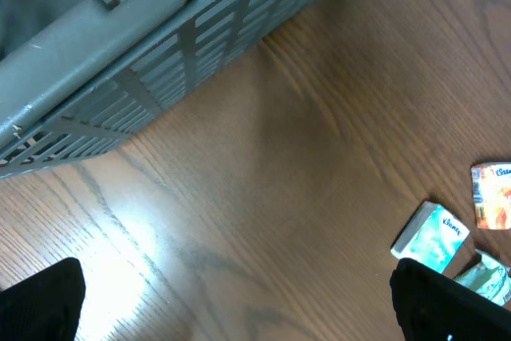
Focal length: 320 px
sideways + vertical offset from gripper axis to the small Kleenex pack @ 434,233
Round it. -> right by 22cm and down by 15cm
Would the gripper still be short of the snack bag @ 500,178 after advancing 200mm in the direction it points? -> yes
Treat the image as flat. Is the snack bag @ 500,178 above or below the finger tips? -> above
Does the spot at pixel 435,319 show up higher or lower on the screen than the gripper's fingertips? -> lower
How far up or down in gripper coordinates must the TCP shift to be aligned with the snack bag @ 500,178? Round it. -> down by 10cm
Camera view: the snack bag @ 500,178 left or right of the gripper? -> right
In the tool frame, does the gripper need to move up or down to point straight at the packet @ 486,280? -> down
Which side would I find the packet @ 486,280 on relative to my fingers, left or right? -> right
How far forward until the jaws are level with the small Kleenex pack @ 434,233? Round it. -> approx. 21cm
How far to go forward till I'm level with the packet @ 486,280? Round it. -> approx. 20cm
